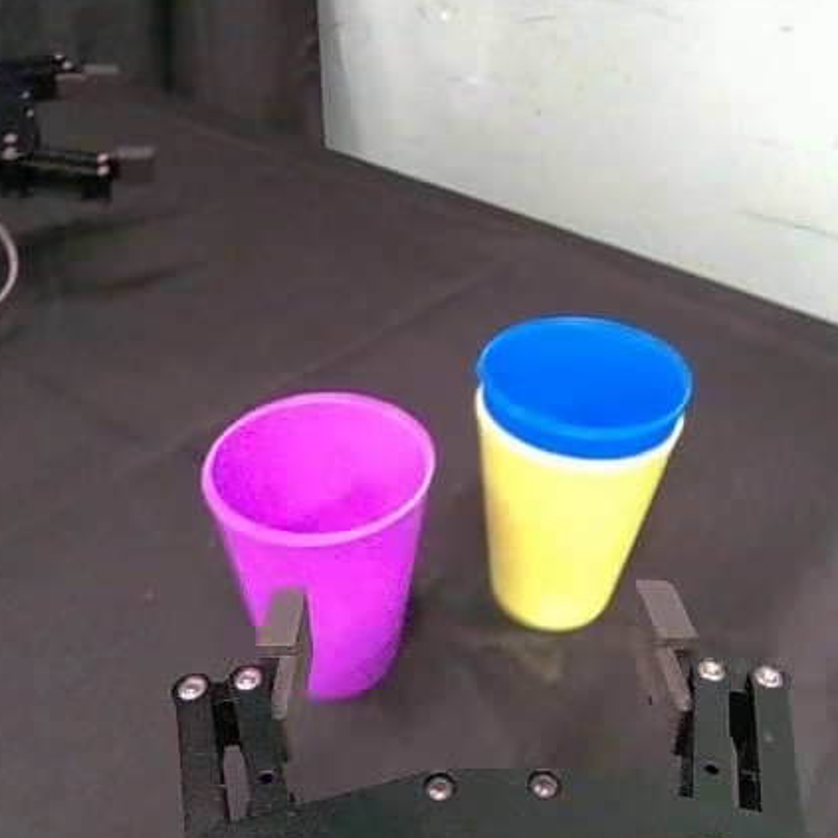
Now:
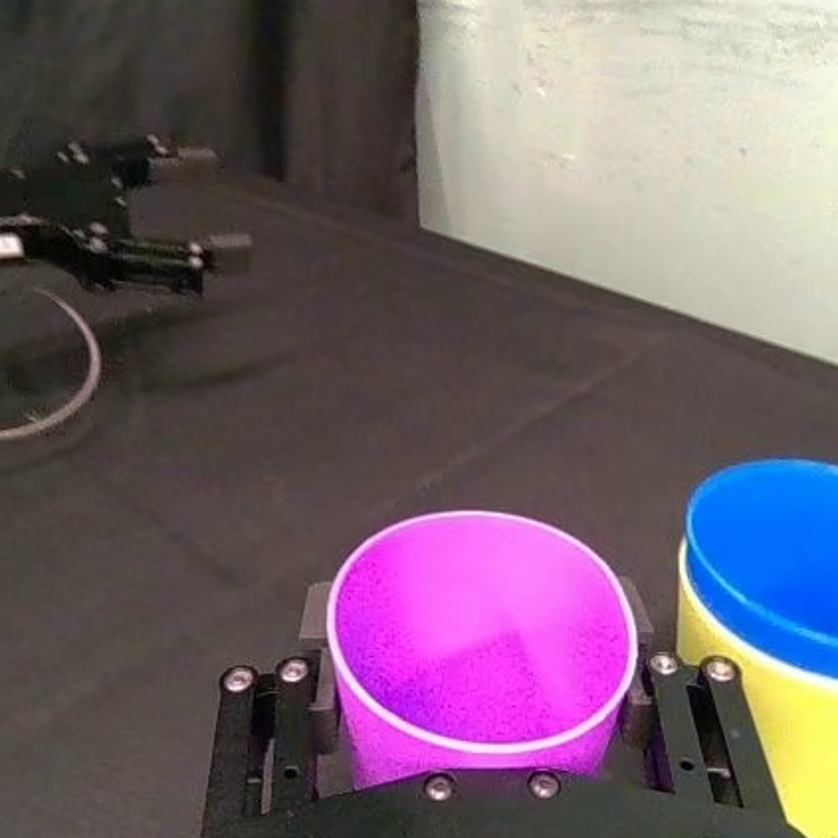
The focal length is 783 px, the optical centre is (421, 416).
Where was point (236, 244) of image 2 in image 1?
[141, 155]
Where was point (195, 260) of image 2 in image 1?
[103, 169]
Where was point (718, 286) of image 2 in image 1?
[606, 206]
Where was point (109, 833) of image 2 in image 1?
[44, 624]
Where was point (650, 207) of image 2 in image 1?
[546, 130]
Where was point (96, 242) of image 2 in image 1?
[9, 151]
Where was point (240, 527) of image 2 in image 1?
[150, 404]
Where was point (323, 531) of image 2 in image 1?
[223, 406]
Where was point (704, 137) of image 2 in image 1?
[592, 64]
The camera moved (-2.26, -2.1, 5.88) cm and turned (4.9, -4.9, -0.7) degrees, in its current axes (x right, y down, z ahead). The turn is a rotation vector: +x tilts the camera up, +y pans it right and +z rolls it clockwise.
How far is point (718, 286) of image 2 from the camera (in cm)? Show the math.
Same point in image 1: (606, 206)
Lens distortion: small
With the camera's turn undone = (606, 206) rotated by (-4.9, 4.9, 0.7) degrees = (676, 275)
Disparity in x = 676 − 718 = -42 px
Pixels from centre = 676 − 421 = 255 px
Depth = (focal length × move right − pixels from centre × move ahead) / disparity = (783 × (-2.26) − 255 × 5.88) / (-42) = (-1769.58 − 1499.4) / (-42) = -3268.98 / (-42) = 77.8 cm
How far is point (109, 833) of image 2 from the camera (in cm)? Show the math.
Same point in image 1: (44, 624)
Lens distortion: small
With the camera's turn undone = (44, 624) rotated by (-4.9, 4.9, 0.7) degrees = (112, 684)
Disparity in y = 684 − 833 = -149 px
Pixels from centre = 684 − 416 = 268 px
Depth = (focal length × move down − pixels from centre × move ahead) / disparity = (783 × (-2.1) − 268 × 5.88) / (-149) = (-1644.3 − 1575.84) / (-149) = -3220.14 / (-149) = 21.6 cm
